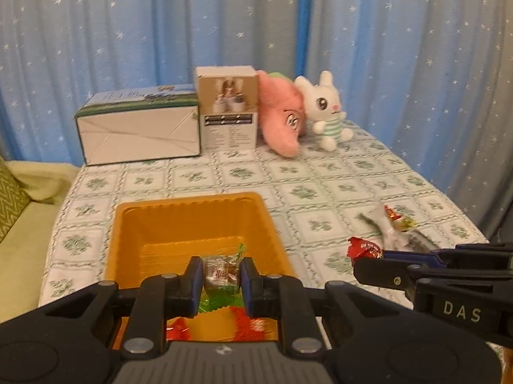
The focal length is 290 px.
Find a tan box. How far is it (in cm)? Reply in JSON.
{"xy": [227, 90], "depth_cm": 59.8}
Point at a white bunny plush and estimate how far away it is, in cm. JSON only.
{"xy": [321, 99], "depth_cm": 62.3}
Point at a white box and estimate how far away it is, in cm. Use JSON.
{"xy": [137, 123], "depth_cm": 58.7}
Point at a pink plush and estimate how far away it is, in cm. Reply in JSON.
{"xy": [280, 101], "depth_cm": 65.1}
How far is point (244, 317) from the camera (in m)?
0.304
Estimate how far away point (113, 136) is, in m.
0.591
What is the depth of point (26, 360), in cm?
4.6
